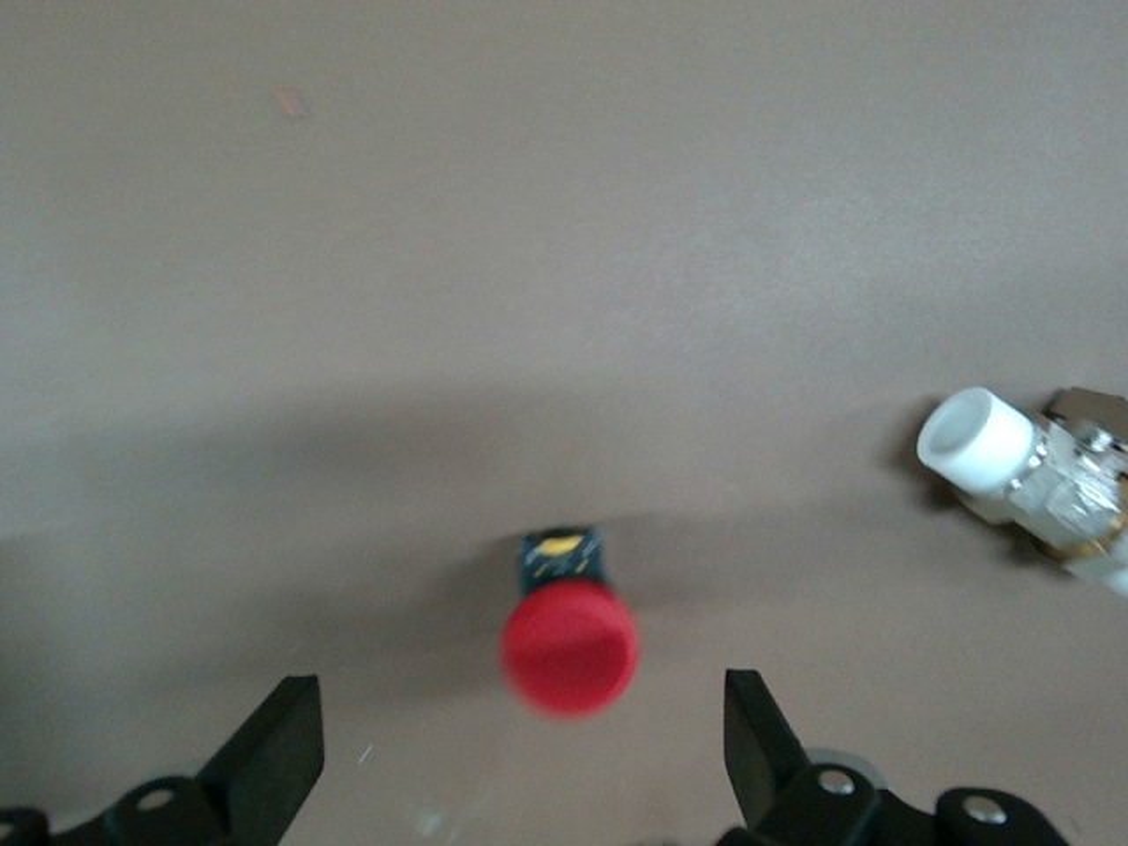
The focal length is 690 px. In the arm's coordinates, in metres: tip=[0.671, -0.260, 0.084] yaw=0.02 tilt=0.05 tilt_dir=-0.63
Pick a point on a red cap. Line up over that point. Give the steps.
Red cap: pixel (570, 649)
Where the gripper would land: (528, 636)
Offset right in the picture ≈ 0.012 m
Offset up in the picture ≈ -0.005 m
Picture right, in the arm's axes = (cos(yaw), sin(yaw)) = (cos(0.02), sin(0.02)) = (1.000, 0.020)
Picture up, in the arm's axes = (-sin(yaw), cos(yaw)) = (-0.020, 1.000)
Move = offset right · picture right + offset up · picture up = 0.012 · (1.000, 0.020) + (-0.005) · (-0.020, 1.000) = (0.012, -0.005) m
Goal = tip + move = (0.671, -0.260) + (0.012, -0.005) = (0.683, -0.265) m
Length of the move = √(0.012² + (-0.005)²) = 0.013 m
Lined up before the move (within 0.02 m)? 0.013 < 0.02, so yes
